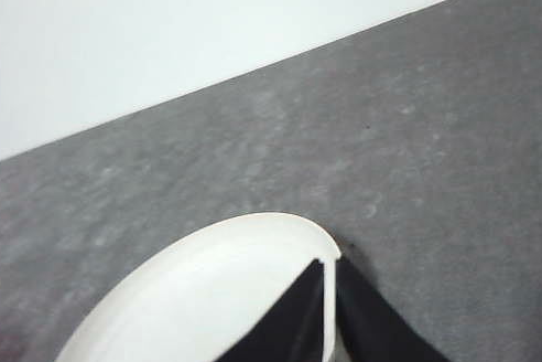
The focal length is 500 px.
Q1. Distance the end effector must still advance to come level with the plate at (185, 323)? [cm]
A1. 16.3 cm.

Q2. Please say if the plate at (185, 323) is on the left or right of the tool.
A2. Left.

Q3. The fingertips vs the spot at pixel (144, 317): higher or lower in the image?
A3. Higher.

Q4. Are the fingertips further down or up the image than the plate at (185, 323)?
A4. Up.

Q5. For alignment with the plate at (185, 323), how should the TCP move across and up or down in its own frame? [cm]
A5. 9.4 cm to the left, 15.1 cm down.

